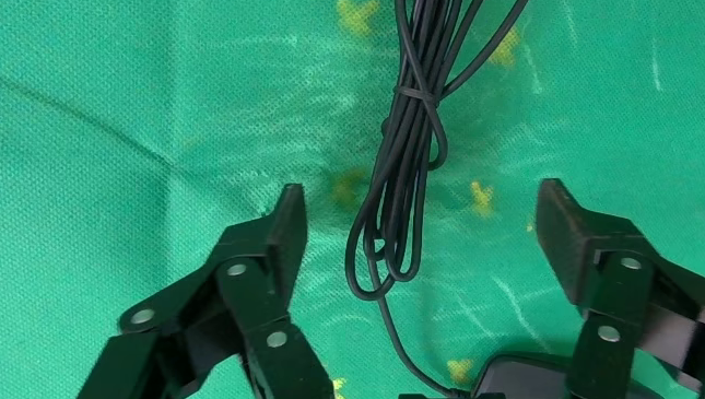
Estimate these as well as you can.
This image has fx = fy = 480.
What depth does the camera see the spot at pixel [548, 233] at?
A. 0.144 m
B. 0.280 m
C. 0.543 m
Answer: A
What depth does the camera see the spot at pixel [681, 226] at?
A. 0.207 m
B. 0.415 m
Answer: A
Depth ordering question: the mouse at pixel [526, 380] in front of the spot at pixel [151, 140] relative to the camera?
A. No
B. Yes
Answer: A
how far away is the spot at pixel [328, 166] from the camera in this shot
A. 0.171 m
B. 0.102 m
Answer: A
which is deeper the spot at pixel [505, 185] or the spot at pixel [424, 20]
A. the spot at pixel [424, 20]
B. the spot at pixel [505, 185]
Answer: B
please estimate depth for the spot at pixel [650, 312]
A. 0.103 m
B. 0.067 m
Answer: A
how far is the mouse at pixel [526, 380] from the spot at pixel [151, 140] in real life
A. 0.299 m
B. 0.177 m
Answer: B
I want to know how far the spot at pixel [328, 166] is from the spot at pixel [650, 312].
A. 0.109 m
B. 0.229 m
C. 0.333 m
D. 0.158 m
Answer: A
